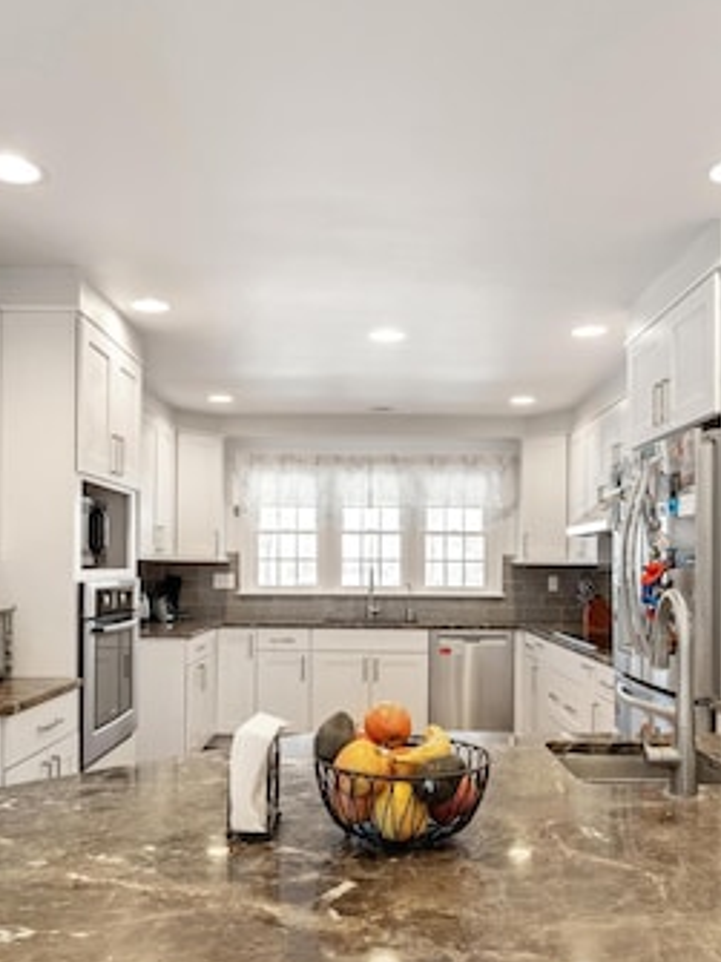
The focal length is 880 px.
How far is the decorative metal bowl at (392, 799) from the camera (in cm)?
123.4
